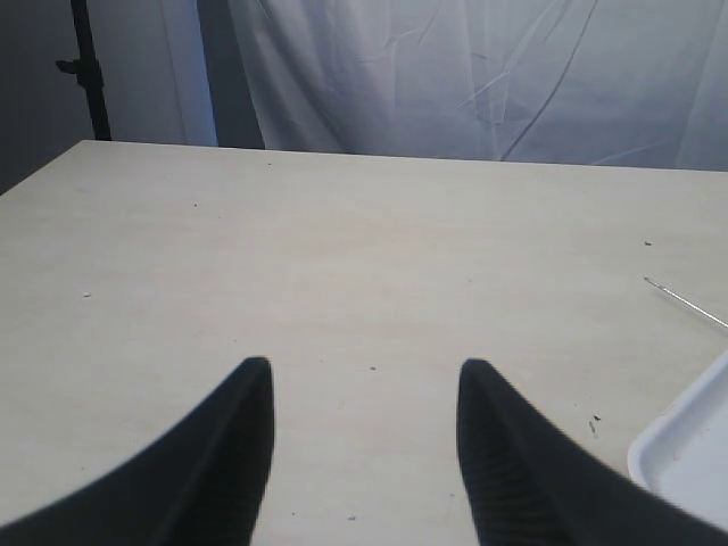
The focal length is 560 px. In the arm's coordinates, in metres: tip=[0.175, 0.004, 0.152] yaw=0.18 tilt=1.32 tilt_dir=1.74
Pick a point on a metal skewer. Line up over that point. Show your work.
Metal skewer: pixel (681, 299)
Going straight down, the gripper lands: below the picture
Offset right in the picture ≈ 0.248 m
Offset up in the picture ≈ 0.250 m
Picture right, in the arm's axes = (cos(yaw), sin(yaw)) = (cos(0.18), sin(0.18)) = (0.984, 0.179)
Picture up, in the arm's axes = (-sin(yaw), cos(yaw)) = (-0.179, 0.984)
Move = offset right × picture right + offset up × picture up = 0.248 × (0.984, 0.179) + 0.250 × (-0.179, 0.984) = (0.199, 0.290) m
New position = tip + move = (0.175, 0.004) + (0.199, 0.290) = (0.374, 0.294) m
Distance to move = √(0.199² + 0.290²) = 0.352 m
Lined up before the move (within 0.02 m)? 0.352 ≥ 0.02, so no
